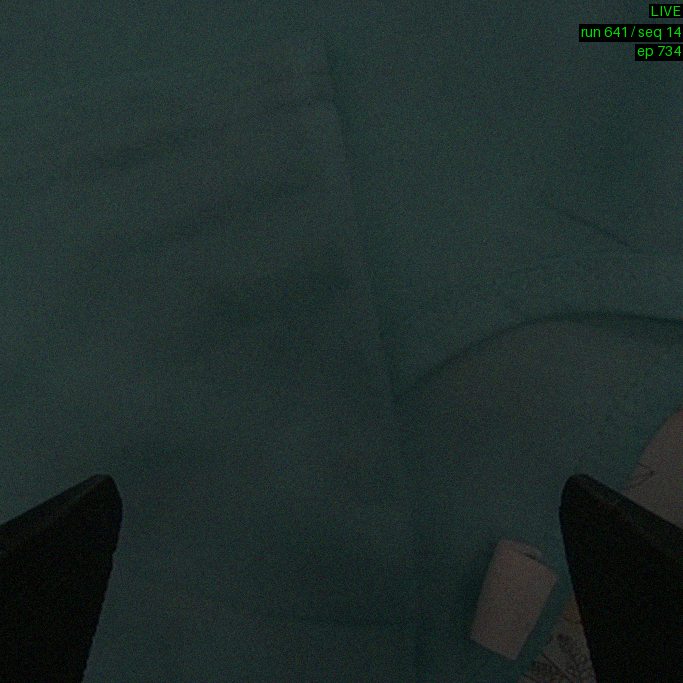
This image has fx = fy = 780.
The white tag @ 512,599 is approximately 0.6 inches in width.
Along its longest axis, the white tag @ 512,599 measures 1.1 inches.
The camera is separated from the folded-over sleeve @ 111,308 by 7.7 inches.
